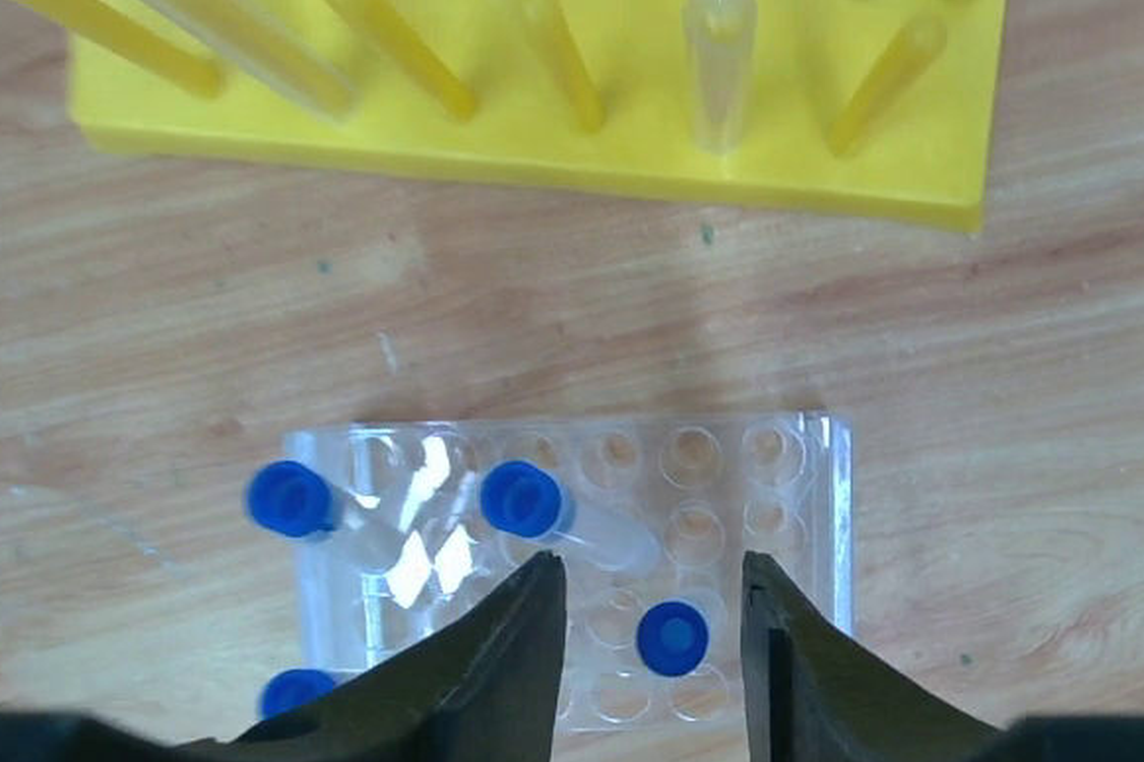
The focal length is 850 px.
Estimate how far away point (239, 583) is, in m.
0.24
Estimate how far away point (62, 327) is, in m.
0.23
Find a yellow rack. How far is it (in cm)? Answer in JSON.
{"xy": [845, 178], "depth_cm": 20.8}
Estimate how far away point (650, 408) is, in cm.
22.9
